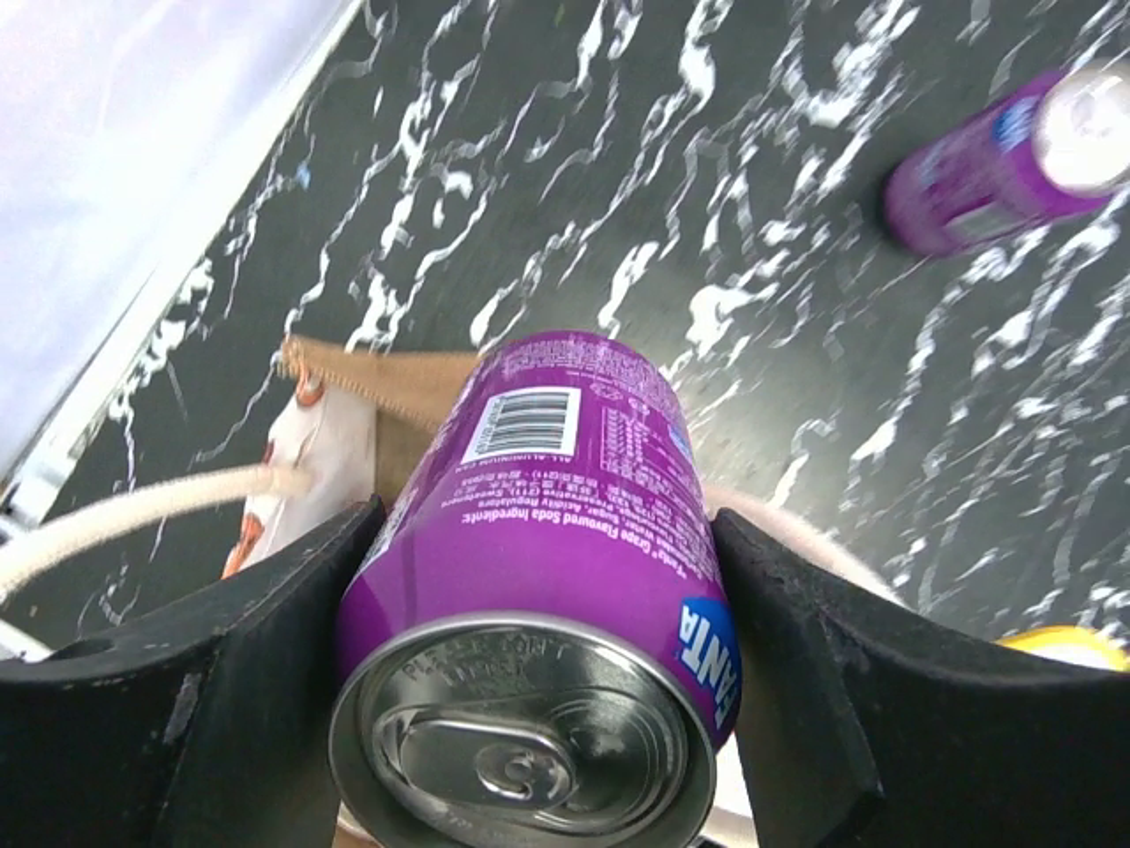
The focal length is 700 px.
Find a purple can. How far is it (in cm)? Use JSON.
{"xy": [539, 645], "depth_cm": 8.7}
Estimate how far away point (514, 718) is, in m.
0.093
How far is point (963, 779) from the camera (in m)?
0.055
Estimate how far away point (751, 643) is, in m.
0.104
